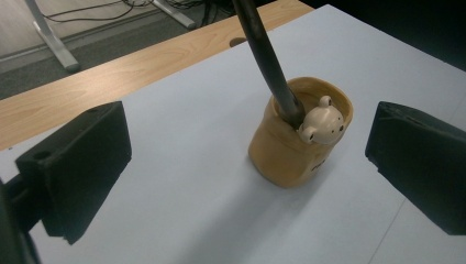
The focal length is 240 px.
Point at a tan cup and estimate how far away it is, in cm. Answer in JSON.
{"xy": [297, 143], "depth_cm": 18.7}
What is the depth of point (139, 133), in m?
0.258
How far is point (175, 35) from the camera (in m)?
1.479
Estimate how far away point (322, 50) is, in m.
0.402
